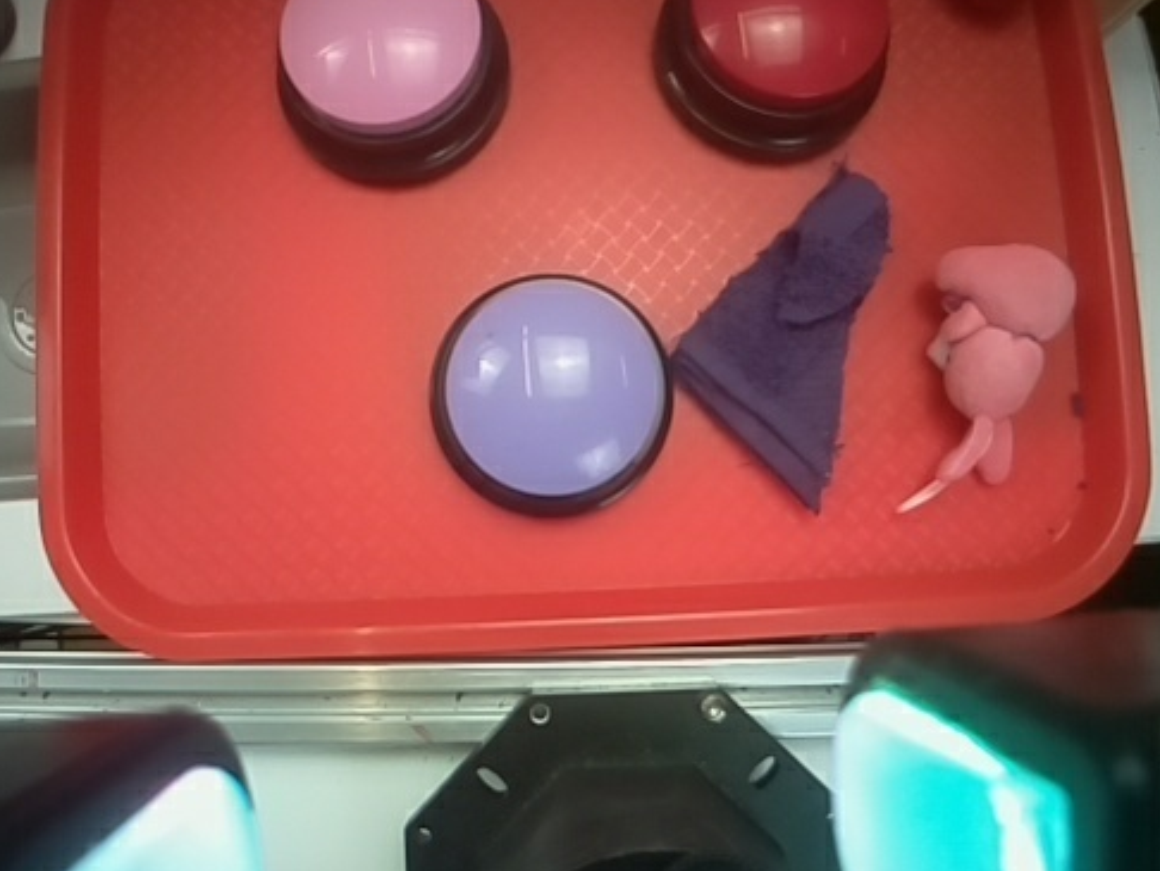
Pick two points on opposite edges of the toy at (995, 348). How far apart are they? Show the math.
Actual size ~ 8.3 cm
Opposite edges: (976, 471), (1012, 244)
Size in pixels = sqrt((1012 - 976)**2 + (471 - 244)**2) = 230 px
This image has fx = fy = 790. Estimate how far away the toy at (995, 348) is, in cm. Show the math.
Depth = focal length * actual size / size in pixels = 790 * 8.3 / 230 = 28.5 cm
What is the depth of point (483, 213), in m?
0.299
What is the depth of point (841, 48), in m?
0.271
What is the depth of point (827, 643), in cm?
28.6
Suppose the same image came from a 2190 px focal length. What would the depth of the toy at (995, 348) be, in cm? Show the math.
Depth = focal length * actual size / size in pixels = 2190 * 8.3 / 230 = 79.0 cm
